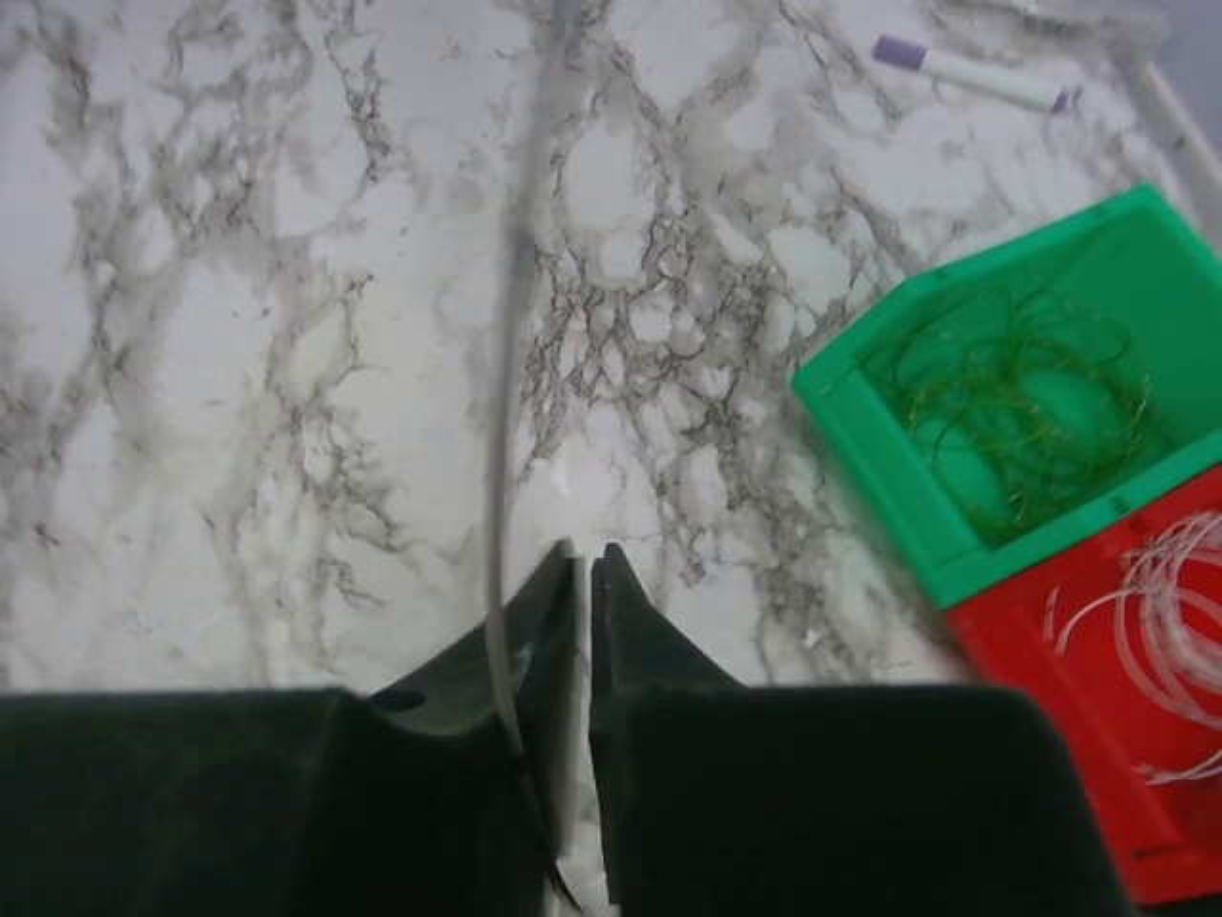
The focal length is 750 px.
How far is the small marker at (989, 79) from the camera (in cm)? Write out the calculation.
Real span ≈ 12.6 cm
Opposite edges: (875, 44), (1066, 103)
Span in pixels = √((1066 − 875)² + (103 − 44)²) = 200 px
Depth = focal length × real span / span in pixels = 750 × 12.6 / 200 = 47.2 cm
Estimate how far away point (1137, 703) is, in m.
0.32
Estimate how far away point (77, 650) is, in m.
0.30
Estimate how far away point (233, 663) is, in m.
0.31
